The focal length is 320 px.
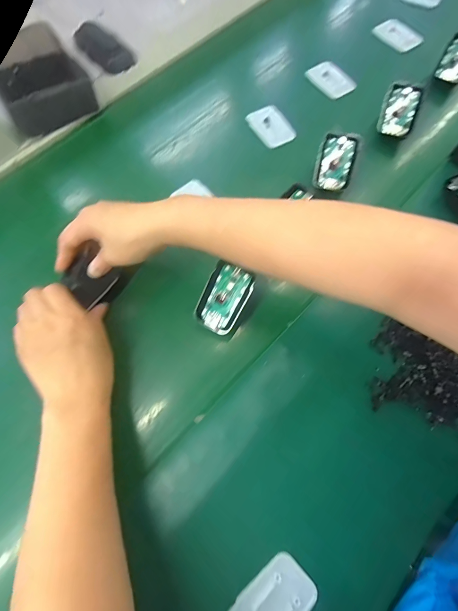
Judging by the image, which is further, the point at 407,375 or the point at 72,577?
the point at 407,375

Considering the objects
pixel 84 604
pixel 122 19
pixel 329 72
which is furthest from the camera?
pixel 122 19

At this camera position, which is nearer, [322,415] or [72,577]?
[72,577]

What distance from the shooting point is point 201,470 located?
29.1 cm

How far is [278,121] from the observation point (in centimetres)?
44.7

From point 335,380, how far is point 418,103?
0.37 m

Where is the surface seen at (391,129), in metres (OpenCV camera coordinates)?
(0.207, -0.225, 0.413)

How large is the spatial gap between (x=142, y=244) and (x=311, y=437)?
240 millimetres

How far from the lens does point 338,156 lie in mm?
388

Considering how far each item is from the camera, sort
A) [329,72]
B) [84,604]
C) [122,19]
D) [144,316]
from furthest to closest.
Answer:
[122,19], [329,72], [144,316], [84,604]

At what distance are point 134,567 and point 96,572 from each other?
60 millimetres

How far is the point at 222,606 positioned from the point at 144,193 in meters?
0.64

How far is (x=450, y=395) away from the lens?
0.998ft

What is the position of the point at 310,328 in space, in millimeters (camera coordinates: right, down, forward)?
(86, 24, 341)

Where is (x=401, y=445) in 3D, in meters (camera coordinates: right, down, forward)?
(0.160, 0.130, 0.301)

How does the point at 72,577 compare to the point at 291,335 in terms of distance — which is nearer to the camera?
the point at 72,577

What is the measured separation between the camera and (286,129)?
0.44m

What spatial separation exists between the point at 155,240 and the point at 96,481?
0.19m

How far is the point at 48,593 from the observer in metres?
0.19

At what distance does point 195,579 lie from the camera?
0.26 meters

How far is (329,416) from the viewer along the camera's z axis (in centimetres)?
31.8

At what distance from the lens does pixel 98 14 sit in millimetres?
546

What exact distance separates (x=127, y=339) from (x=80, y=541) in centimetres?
17.7
